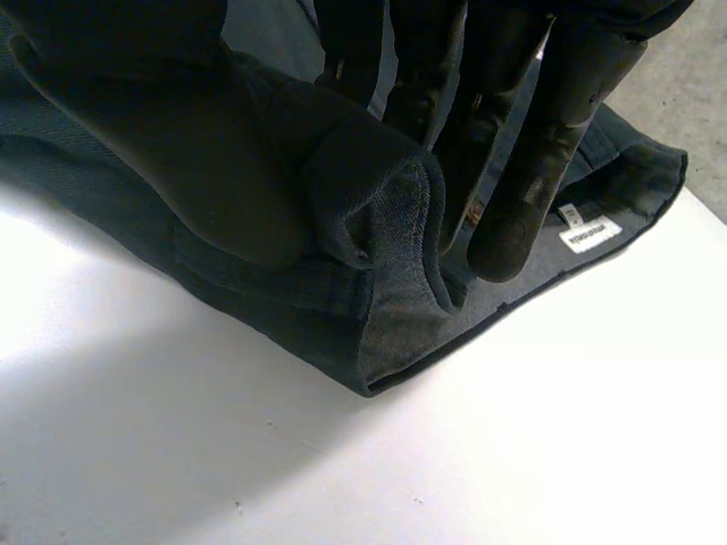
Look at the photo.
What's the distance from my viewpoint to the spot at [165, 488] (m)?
~0.118 metres
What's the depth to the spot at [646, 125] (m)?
~0.646 metres
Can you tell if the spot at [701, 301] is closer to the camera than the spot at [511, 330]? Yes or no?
no
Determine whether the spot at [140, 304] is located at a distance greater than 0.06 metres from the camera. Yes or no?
yes
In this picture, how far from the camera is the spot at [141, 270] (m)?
~0.148 metres
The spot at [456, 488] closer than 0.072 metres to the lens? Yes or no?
no
